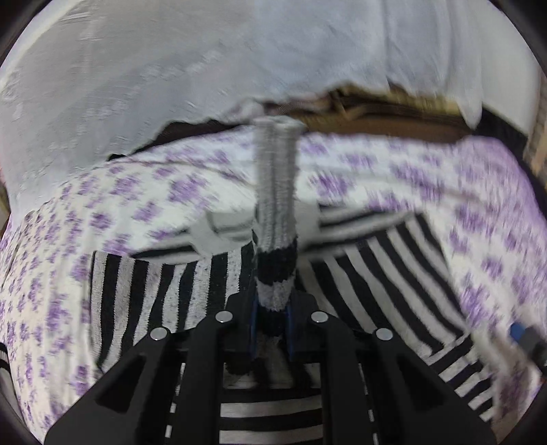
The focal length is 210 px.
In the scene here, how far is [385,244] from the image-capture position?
8.44 inches

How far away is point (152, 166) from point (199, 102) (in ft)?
0.655

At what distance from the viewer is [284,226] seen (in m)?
0.084

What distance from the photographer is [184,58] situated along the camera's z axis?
0.349 m

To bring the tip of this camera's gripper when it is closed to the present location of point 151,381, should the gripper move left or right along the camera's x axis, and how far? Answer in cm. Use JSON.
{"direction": "left", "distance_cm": 3.7}

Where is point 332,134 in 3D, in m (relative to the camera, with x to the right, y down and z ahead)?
(0.148, -0.217, 0.453)

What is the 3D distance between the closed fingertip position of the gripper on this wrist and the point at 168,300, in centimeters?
12.3

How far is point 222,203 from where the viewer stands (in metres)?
0.298

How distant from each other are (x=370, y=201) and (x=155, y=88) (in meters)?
0.545

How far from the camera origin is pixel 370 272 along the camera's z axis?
0.196 metres

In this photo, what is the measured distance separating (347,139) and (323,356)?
14.49 inches

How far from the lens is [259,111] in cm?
45.6

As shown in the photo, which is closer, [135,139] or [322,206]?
[322,206]

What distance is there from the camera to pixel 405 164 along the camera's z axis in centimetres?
28.5

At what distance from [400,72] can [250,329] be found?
573 millimetres

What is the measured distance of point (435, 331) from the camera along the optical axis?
13.5cm

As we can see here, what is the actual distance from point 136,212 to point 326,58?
490 millimetres

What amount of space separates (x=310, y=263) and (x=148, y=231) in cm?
23.7

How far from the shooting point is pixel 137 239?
0.272m

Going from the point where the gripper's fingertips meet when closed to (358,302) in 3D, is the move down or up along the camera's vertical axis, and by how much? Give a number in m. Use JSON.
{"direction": "down", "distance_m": 0.038}

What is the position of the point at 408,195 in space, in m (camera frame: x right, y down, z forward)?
(0.200, -0.043, 0.258)

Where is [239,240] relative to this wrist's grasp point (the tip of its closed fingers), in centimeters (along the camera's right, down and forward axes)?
(-3.6, -1.7, 11.2)

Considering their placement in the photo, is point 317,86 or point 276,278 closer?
point 276,278

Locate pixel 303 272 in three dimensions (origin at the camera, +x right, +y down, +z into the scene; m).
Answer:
(0.033, 0.048, 0.206)

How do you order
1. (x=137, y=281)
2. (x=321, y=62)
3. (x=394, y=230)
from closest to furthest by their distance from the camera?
(x=137, y=281) < (x=394, y=230) < (x=321, y=62)

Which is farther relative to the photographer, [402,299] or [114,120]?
[114,120]

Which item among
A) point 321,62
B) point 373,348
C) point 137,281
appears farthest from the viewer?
point 321,62
